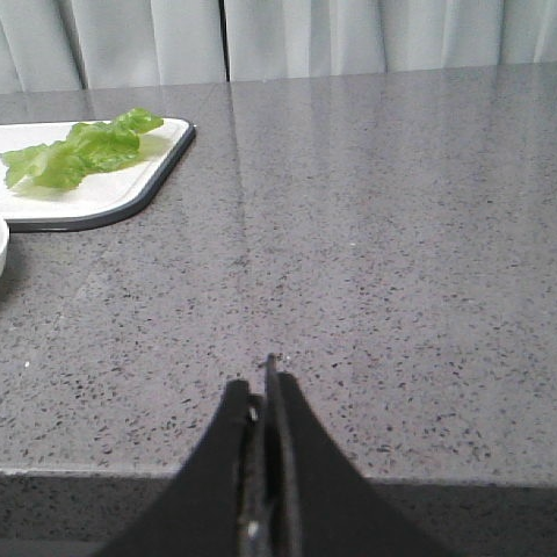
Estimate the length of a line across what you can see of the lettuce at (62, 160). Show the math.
Real span ≈ 13.5 cm
Opposite edges: (5, 183), (162, 122)
Apparent span = √((162 − 5)² + (183 − 122)²) = 168 px
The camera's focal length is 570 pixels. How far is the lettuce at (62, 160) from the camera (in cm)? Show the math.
Distance = focal length × real span ÷ apparent span = 570 × 13.5 ÷ 168 = 45.8 cm
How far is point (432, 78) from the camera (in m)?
0.68
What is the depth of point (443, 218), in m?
0.35
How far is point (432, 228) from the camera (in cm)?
34.1
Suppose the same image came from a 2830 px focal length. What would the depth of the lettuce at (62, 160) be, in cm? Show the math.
Distance = focal length × real span ÷ apparent span = 2830 × 13.5 ÷ 168 = 227.4 cm
